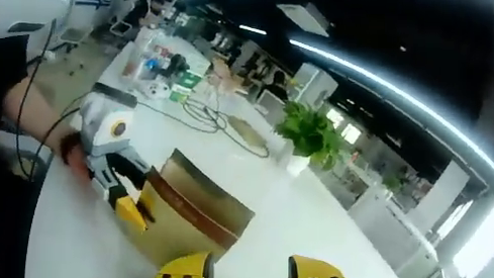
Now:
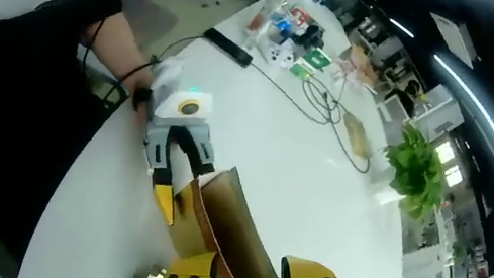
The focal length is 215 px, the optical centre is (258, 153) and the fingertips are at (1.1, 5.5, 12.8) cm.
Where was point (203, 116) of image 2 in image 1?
[128, 137]
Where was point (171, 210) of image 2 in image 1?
[140, 216]
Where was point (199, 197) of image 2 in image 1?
[166, 184]
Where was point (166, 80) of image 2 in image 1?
[93, 114]
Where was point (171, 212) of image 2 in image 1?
[141, 217]
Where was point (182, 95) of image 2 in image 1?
[112, 117]
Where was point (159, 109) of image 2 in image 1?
[96, 138]
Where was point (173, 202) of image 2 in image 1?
[138, 209]
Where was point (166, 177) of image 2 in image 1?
[121, 192]
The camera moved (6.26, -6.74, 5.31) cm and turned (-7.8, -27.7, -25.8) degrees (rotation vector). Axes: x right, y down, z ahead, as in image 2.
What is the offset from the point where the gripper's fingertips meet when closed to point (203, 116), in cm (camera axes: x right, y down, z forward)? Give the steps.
Match in image 1: (128, 137)
Lens distortion: too large to triangulate
Depth ≈ 27.3 cm
Right of the camera ≈ -7.3 cm
Down from the camera ≈ -4.9 cm
Offset = (right, down, depth) − fingertips = (-7.3, -4.9, 27.3) − (1.1, 5.5, 12.8) = (-8.4, -10.4, 14.5) cm
Between the fingers? no
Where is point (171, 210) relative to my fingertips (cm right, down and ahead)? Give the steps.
Match in image 1: (140, 216)
Lens distortion: too large to triangulate
Depth ≈ 22.0 cm
Right of the camera ≈ -9.8 cm
Down from the camera ≈ 6.4 cm
Offset = (right, down, depth) − fingertips = (-9.8, 6.4, 22.0) − (1.1, 5.5, 12.8) = (-10.9, 0.9, 9.2) cm
Between the fingers? no
